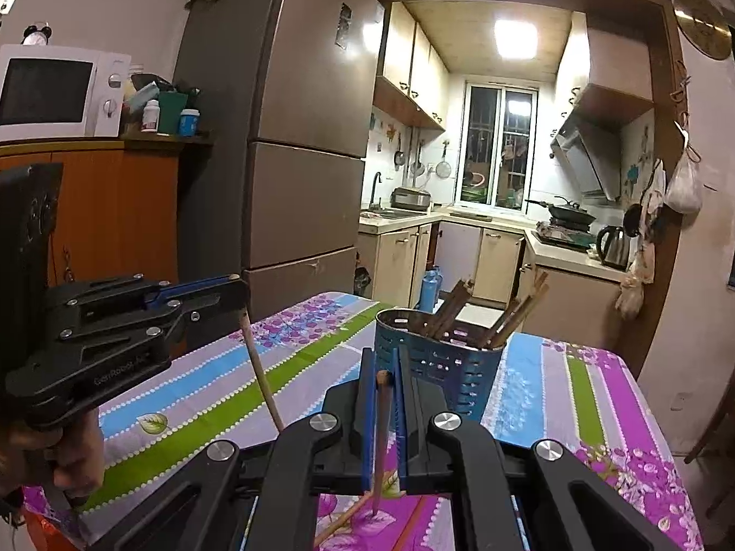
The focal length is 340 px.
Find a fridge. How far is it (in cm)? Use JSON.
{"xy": [279, 57], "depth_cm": 73.8}
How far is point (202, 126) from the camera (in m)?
0.884
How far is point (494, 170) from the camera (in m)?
3.278
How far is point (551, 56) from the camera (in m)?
2.099
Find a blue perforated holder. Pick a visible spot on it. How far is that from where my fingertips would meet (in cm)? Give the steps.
Where the fingertips would meet: pixel (383, 360), depth ≈ 12.9 cm
Blue perforated holder: pixel (451, 363), depth ≈ 33.8 cm
Forward = object depth - fingertip depth = 33.8 - 12.9 = 20.9 cm
Right of the fingertips ≈ 7.3 cm
Down from the fingertips ≈ 6.3 cm
Straight-line distance = √(forward² + right² + down²) = √(20.9² + 7.3² + 6.3²) = 23.0 cm
